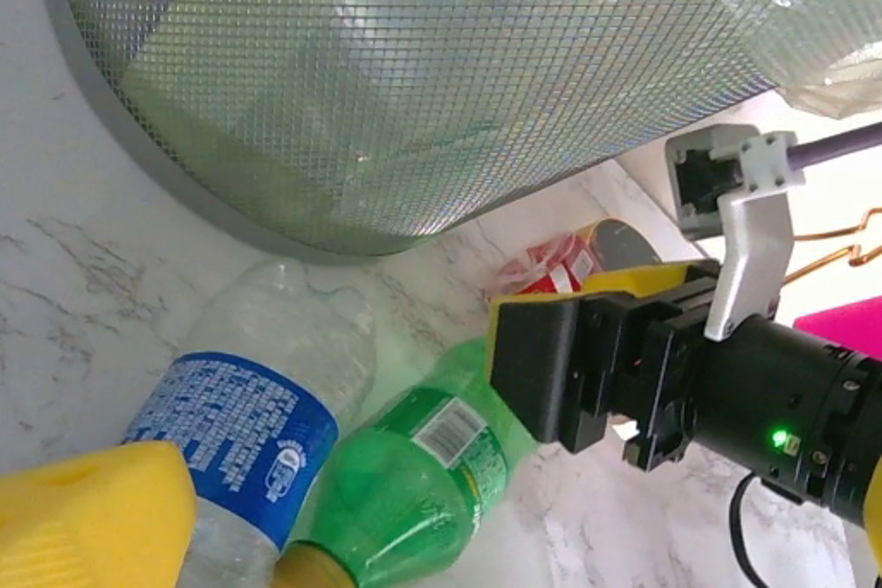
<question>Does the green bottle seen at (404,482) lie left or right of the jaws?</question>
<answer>left</answer>
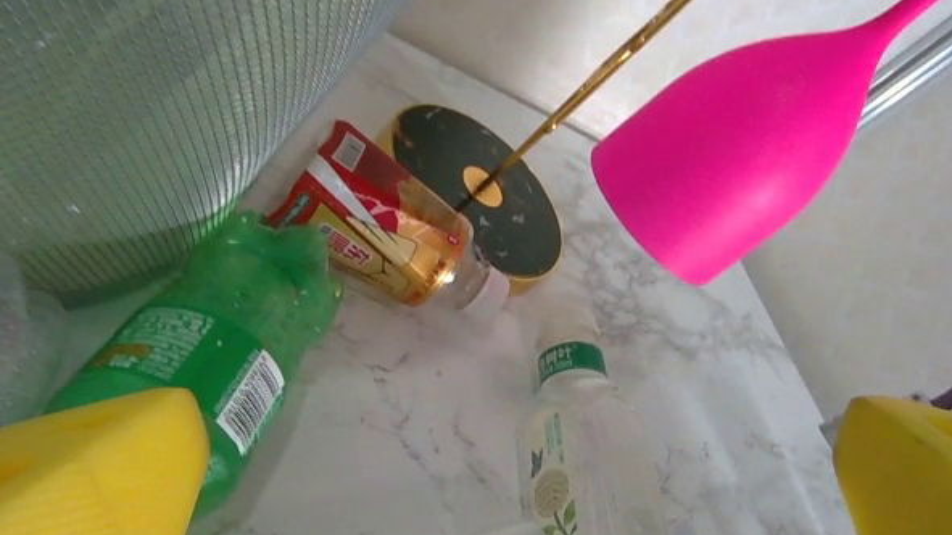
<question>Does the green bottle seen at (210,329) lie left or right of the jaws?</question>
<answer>left</answer>
